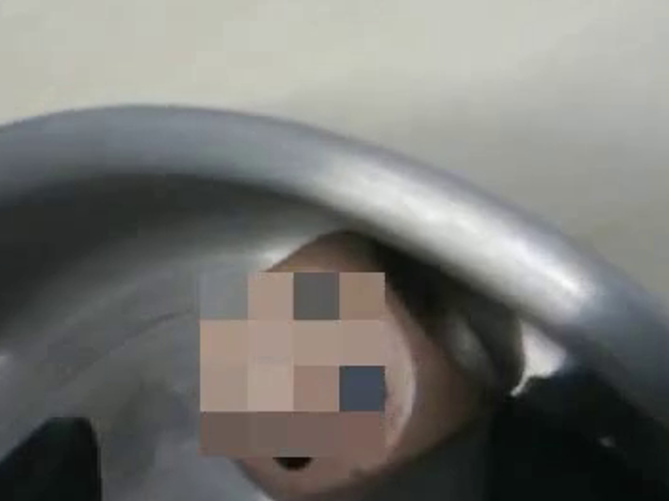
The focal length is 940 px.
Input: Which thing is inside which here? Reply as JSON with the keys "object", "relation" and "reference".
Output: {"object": "brownish-pink object", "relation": "in", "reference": "silver metal bowl"}
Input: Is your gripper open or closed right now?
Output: It looks open.
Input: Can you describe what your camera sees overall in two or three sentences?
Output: A shiny silver metal container with a thick, rounded rim fills much of the view, with a plain pale surface beyond it. Inside is a brownish-pink object, partly hidden by a blocky pixelated patch. Dark shapes that look like gripper fingertips show at the lower left and lower right.
Input: Tell me how far into the scene pixel x=33, y=100 sits, measured from the camera. No need to be exact.
Output: about 16 cm
Input: how about pixel x=507, y=149, is it farther than 20 cm from the camera
Yes or no?
Output: no
Input: Estimate the depth separation of pixel x=75, y=79 relative to the point at x=305, y=383. No need to be exact.
Output: about 5 cm
Input: depth of pixel x=361, y=122
No need to be exact.
Output: about 14 cm
